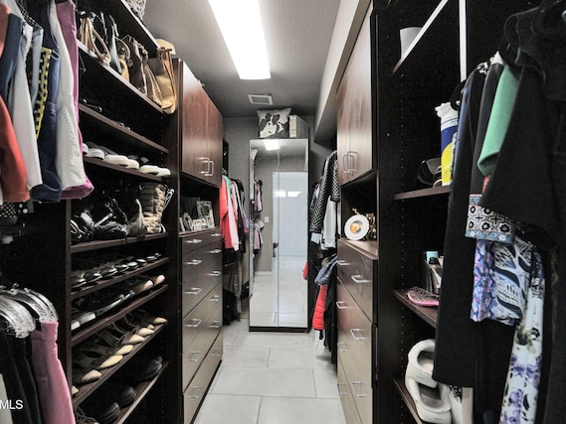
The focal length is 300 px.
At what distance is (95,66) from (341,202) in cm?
161

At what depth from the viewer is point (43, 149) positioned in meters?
0.70

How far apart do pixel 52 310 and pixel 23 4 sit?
0.83m

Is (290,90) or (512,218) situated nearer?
(512,218)

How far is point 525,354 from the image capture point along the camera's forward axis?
0.54 meters

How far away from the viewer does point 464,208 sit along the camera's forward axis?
2.19 feet

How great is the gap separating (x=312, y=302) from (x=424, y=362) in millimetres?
2438

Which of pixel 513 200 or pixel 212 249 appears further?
pixel 212 249

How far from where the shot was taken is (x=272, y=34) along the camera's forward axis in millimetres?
2030

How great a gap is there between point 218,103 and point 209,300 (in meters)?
2.16

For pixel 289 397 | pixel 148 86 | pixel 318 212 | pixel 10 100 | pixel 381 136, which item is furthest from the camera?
pixel 318 212

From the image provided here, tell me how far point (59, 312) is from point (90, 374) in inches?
13.2

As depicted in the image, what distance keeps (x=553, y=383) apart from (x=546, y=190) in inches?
11.7

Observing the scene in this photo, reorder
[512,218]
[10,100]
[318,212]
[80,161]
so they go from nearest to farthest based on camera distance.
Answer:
[512,218]
[10,100]
[80,161]
[318,212]

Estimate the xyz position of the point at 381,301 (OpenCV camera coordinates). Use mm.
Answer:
(384, 352, 1190)

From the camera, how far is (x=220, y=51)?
2.24 m

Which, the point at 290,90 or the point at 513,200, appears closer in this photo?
the point at 513,200

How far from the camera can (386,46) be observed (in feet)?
4.01

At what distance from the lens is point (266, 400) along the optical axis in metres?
2.02

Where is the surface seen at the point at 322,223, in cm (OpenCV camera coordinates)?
(34, 10, 263)

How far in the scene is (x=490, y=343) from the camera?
61 centimetres

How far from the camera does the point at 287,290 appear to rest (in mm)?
3340

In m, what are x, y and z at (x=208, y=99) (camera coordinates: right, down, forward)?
(-0.55, -0.82, 2.15)
